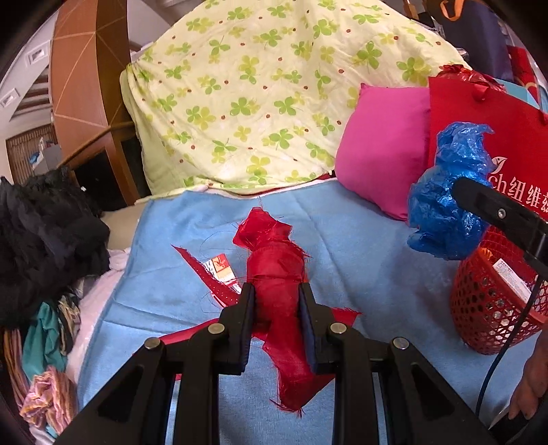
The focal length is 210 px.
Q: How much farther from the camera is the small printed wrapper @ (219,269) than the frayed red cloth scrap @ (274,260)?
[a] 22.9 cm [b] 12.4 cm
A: a
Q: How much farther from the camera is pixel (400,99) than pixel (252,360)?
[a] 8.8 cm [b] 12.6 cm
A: b
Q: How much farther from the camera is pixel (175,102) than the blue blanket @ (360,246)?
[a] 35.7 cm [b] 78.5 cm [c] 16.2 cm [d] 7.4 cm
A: a
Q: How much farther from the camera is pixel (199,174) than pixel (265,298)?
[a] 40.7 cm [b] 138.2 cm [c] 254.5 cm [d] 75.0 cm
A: d
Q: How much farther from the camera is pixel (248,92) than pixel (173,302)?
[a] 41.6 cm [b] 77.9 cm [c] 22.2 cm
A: a
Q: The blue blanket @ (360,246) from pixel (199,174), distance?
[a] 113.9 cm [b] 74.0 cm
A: b
